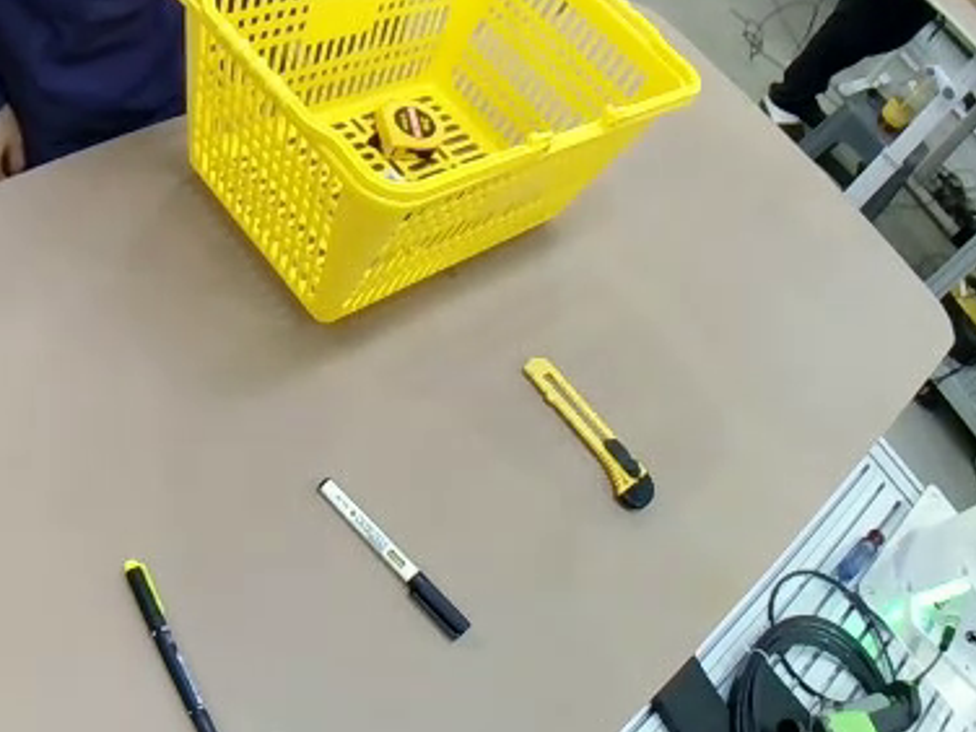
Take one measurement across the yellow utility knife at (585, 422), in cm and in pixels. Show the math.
Actual size ≈ 14.1 cm
Edge pixels: (540, 359), (645, 504)
Size in the image = √((645 − 540)² + (504 − 359)²) = 179 px
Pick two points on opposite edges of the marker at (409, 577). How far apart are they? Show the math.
Actual size ≈ 13.5 cm
Edge pixels: (319, 484), (462, 632)
Size in the image = √((462 − 319)² + (632 − 484)²) = 206 px
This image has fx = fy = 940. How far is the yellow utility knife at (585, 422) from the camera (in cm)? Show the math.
Distance from the camera = focal length × actual size / size in the image = 940 × 14.1 / 179 = 74.0 cm
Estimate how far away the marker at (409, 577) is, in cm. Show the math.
Distance from the camera = focal length × actual size / size in the image = 940 × 13.5 / 206 = 61.6 cm
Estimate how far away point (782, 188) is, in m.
1.03
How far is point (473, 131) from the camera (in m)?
0.85
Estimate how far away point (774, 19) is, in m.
3.55
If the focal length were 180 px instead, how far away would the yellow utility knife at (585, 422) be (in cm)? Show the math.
Distance from the camera = focal length × actual size / size in the image = 180 × 14.1 / 179 = 14.2 cm
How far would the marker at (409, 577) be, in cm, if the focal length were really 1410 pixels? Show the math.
Distance from the camera = focal length × actual size / size in the image = 1410 × 13.5 / 206 = 92.4 cm
